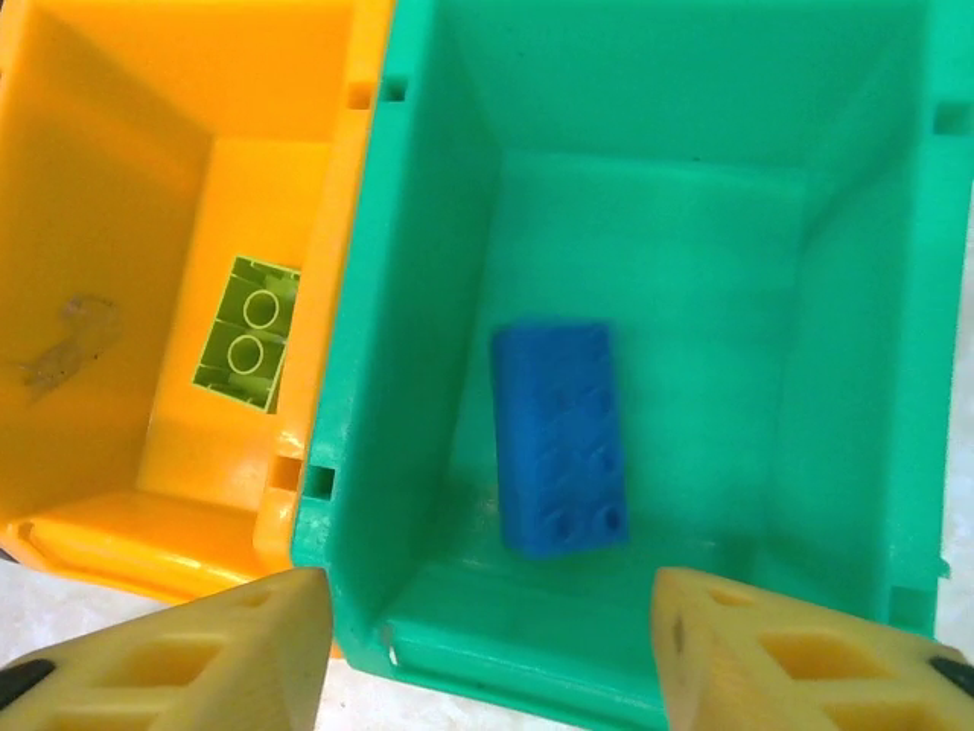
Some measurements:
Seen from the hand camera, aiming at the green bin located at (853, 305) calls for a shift up.
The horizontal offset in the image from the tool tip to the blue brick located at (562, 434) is 2.0 cm to the right.
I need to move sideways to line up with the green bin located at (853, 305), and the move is 8.1 cm to the right.
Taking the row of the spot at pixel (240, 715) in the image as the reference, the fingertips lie above it.
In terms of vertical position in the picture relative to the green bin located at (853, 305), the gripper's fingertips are further down.
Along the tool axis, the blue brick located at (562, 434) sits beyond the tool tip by 7.3 cm.
